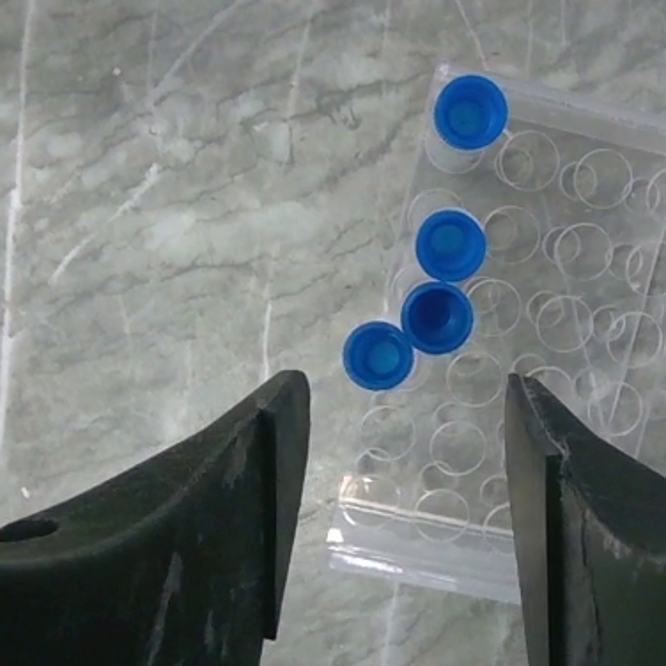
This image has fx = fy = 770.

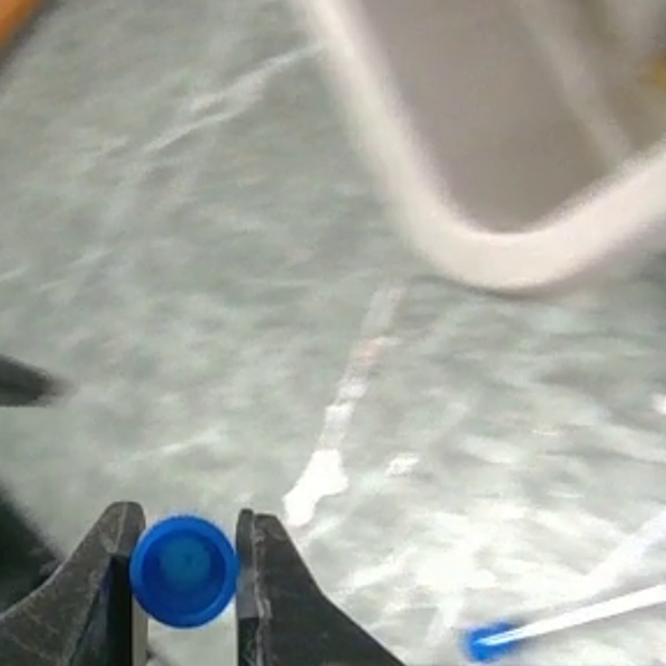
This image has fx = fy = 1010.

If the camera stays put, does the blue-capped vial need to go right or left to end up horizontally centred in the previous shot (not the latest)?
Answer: Left
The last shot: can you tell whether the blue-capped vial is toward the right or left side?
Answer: Left
